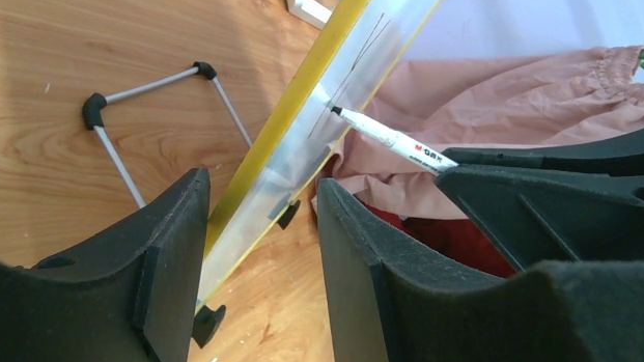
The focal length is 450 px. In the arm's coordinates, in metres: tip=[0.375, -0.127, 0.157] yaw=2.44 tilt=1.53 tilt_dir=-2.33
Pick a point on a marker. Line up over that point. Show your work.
Marker: pixel (403, 145)
Spot straight below the gripper: (15, 259)
Gap right in the image ≈ 0.072 m
Gap up in the image ≈ 0.044 m
Image right, in the arm's axes = (cos(yaw), sin(yaw)) = (cos(2.44), sin(2.44)) = (-0.764, 0.645)
Image up, in the arm's axes = (-sin(yaw), cos(yaw)) = (-0.645, -0.764)
Move = gap right × image right + gap up × image up = 0.072 × (-0.764, 0.645) + 0.044 × (-0.645, -0.764) = (-0.083, 0.013) m
Target = tip + move = (0.375, -0.127) + (-0.083, 0.013) = (0.292, -0.114) m
Length of the move = √((-0.083)² + 0.013²) = 0.084 m
Lined up before moving (within 0.02 m)? 0.084 ≥ 0.02, so no
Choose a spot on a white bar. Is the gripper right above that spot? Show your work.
White bar: pixel (99, 130)
Spot straight below the gripper: (15, 259)
Gap right in the image ≈ 0.021 m
Gap up in the image ≈ 0.088 m
Image right, in the arm's axes = (cos(yaw), sin(yaw)) = (cos(2.44), sin(2.44)) = (-0.764, 0.645)
Image up, in the arm's axes = (-sin(yaw), cos(yaw)) = (-0.645, -0.764)
Move = gap right × image right + gap up × image up = 0.021 × (-0.764, 0.645) + 0.088 × (-0.645, -0.764) = (-0.073, -0.054) m
Target = tip + move = (0.375, -0.127) + (-0.073, -0.054) = (0.302, -0.181) m
Length of the move = √((-0.073)² + (-0.054)²) = 0.091 m
Lined up (within 0.02 m)? 0.091 ≥ 0.02, so no
